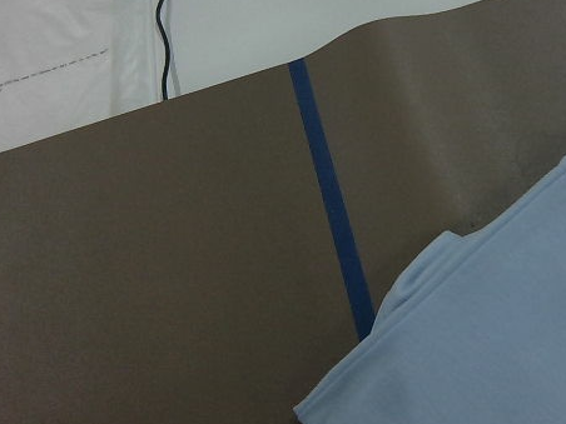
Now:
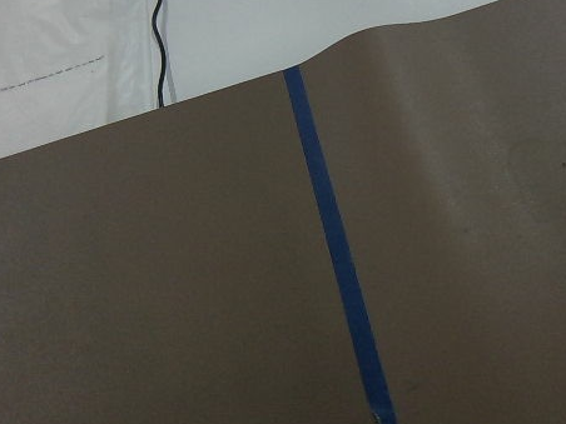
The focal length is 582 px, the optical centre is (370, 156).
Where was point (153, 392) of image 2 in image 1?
[158, 385]
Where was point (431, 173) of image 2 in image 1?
[437, 166]
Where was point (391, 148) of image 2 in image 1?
[397, 141]
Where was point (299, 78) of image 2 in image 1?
[304, 70]
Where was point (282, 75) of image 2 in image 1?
[287, 68]
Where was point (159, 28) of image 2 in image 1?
[163, 21]
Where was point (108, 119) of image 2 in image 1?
[112, 112]
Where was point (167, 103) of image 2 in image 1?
[171, 95]
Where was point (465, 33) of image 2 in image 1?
[472, 25]
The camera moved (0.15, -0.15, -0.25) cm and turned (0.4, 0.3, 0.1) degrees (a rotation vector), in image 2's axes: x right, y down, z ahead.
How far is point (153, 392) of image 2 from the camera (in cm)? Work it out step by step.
Same point in image 1: (158, 385)
Lens distortion: small
Without the rotation = (158, 385) rotated by (-0.4, -0.3, -0.1) degrees = (154, 391)
Parallax in x = 154 − 153 = 1 px, too small to triangulate
Estimated depth ≈ 26.9 cm
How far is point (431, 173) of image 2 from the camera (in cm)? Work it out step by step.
Same point in image 1: (437, 166)
Lens distortion: small
Without the rotation = (437, 166) rotated by (-0.4, -0.3, -0.1) degrees = (434, 170)
Parallax in x = 434 − 431 = 3 px, too small to triangulate
Estimated depth ≈ 30.2 cm
